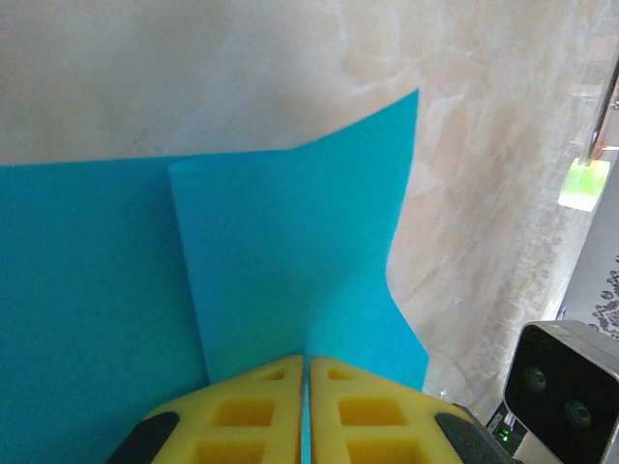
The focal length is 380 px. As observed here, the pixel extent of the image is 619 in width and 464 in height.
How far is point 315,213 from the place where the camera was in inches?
3.20

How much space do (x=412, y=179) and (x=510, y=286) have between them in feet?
0.622

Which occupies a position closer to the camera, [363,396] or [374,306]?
[363,396]

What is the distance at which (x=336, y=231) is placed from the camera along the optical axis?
8.8cm

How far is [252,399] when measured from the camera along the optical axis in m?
0.071

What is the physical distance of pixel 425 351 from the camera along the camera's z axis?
0.549ft

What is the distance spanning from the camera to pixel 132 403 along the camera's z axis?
0.067 m

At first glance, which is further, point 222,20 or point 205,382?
point 205,382

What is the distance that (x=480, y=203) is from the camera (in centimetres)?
16.2

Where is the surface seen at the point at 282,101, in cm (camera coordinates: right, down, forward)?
(-0.4, -2.4, 6.9)

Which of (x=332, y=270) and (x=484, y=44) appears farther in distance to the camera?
(x=484, y=44)

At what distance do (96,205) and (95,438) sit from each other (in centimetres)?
4.1

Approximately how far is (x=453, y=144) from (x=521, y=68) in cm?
5.5

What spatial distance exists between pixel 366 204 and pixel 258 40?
0.152 feet

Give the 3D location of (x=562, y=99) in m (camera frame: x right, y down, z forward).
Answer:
(0.141, -0.074, 0.205)

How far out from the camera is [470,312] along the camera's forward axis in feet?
0.681

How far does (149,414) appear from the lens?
64 millimetres

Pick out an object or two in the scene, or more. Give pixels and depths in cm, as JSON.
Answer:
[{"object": "paper", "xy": [291, 243], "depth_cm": 7.8}]
